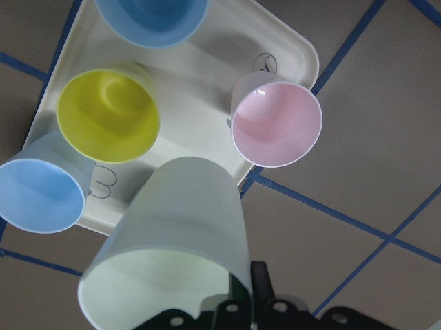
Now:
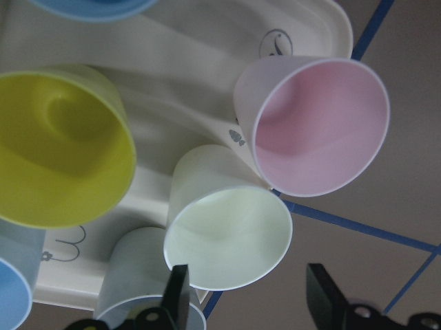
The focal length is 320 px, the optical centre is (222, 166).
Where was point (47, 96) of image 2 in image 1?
[107, 80]
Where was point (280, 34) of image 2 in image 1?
[269, 57]
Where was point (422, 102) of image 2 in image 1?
[377, 117]
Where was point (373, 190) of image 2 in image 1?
[334, 181]
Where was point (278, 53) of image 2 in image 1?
[266, 69]
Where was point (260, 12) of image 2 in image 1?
[256, 41]
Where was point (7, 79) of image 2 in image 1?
[95, 70]
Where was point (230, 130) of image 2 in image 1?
[227, 119]
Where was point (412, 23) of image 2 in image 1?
[370, 58]
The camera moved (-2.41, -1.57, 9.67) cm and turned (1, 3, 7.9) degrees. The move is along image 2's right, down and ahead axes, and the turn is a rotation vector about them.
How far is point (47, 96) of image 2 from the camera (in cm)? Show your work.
Same point in image 1: (107, 80)
Lens distortion: small
With the camera's turn undone = (107, 80) rotated by (-1, -3, -7.9) degrees = (78, 102)
Parallax in x = 78 - 47 = 31 px
Pixels from centre = 78 - 222 = -144 px
Depth = (focal length * move right - pixels from centre * move ahead) / parallax = (320 * (-2.41) - (-144) * 9.67) / 31 = (-771.2 - (-1392.48)) / 31 = 621.28 / 31 = 20.0 cm
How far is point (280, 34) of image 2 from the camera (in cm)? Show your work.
Same point in image 1: (269, 57)
Lens distortion: small
With the camera's turn undone = (269, 57) rotated by (-1, -3, -7.9) degrees = (237, 60)
Parallax in x = 237 - 280 = -43 px
Pixels from centre = 237 - 222 = 15 px
Depth = (focal length * move right - pixels from centre * move ahead) / parallax = (320 * (-2.41) - 15 * 9.67) / (-43) = (-771.2 - 145.05) / (-43) = -916.25 / (-43) = 21.3 cm
